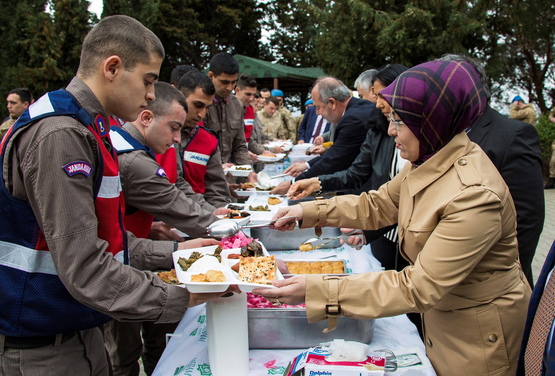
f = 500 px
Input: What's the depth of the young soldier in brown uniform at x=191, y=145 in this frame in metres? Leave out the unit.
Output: 2.36
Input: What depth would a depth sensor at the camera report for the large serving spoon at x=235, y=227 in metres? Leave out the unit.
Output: 1.58
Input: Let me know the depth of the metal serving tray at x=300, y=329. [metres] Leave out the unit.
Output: 1.29
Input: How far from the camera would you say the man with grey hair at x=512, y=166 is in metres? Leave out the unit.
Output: 1.56
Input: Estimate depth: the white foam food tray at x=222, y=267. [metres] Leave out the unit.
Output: 1.21
